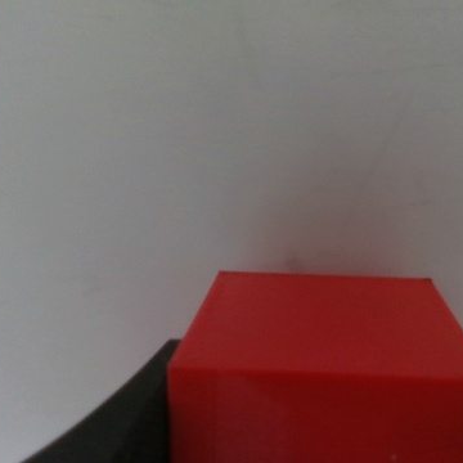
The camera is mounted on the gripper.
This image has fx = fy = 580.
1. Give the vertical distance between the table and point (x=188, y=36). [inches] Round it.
0 inches
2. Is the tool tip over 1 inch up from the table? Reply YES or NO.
YES
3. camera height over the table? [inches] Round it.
6 inches
